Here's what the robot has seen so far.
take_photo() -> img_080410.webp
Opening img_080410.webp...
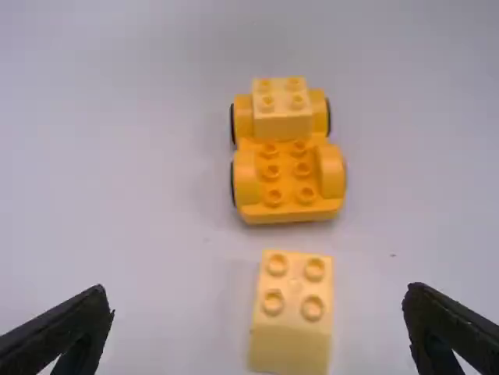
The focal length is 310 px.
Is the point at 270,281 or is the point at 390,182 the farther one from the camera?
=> Probably the point at 390,182.
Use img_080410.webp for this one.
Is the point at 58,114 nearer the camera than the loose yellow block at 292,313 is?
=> no
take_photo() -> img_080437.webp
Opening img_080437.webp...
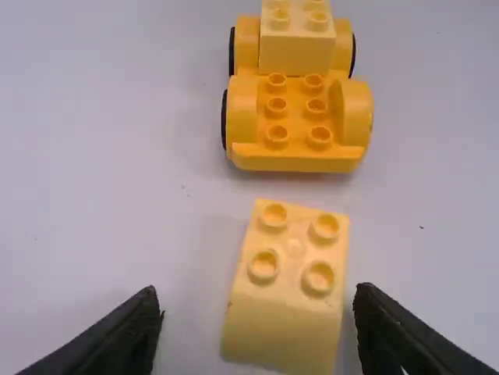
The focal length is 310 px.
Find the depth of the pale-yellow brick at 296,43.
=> About 12.7 cm from the camera.
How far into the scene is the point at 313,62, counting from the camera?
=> It's 13.2 cm away.
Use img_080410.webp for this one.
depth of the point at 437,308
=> Its depth is about 7.8 cm.
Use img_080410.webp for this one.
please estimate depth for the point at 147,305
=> About 14.8 cm from the camera.
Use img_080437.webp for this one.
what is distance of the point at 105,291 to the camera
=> Maybe 10.6 cm.
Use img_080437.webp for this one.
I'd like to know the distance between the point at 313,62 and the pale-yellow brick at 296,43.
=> About 1.2 cm.
